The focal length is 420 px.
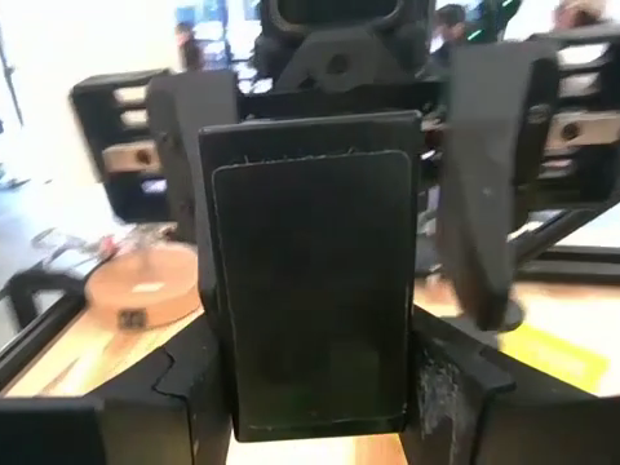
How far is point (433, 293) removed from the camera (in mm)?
514

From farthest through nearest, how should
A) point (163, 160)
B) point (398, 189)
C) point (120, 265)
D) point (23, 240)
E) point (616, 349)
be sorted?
point (23, 240) → point (120, 265) → point (616, 349) → point (163, 160) → point (398, 189)

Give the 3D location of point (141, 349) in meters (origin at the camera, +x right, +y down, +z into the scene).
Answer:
(-0.174, 0.121, 0.416)

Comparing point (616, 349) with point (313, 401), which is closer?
point (313, 401)

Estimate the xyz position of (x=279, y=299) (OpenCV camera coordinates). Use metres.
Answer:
(-0.006, 0.013, 0.080)

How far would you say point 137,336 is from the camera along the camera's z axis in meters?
0.436

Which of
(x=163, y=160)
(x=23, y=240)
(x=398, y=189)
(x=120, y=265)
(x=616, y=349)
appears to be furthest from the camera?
(x=23, y=240)

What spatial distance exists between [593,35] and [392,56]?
0.054m

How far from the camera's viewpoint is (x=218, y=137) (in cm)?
7.2

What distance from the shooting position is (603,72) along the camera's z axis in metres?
0.135

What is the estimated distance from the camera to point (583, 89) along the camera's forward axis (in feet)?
0.453

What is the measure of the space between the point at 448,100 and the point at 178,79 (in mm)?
78

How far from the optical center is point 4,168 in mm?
3559

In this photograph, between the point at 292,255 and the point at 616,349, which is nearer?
the point at 292,255

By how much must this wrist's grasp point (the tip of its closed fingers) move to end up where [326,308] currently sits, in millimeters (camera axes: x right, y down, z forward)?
(3, -5, -28)

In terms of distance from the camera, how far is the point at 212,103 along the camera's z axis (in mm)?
122

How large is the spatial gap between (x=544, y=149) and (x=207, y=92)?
0.104 m

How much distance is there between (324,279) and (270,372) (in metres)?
0.023

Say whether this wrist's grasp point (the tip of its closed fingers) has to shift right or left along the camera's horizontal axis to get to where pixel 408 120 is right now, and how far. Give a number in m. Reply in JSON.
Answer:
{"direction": "right", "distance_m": 0.017}

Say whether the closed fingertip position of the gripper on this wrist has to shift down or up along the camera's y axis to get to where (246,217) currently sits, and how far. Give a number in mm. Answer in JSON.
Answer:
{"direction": "up", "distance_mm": 23}

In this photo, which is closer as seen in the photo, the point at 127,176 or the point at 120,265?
the point at 127,176

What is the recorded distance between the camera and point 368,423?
0.292 feet

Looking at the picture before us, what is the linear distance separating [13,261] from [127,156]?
9.109 ft

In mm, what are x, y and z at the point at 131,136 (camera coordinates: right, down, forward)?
(-65, -35, 146)

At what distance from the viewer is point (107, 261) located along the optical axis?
51.3 cm

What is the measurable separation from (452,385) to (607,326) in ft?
1.607

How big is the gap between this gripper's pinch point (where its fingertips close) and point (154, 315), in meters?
0.381
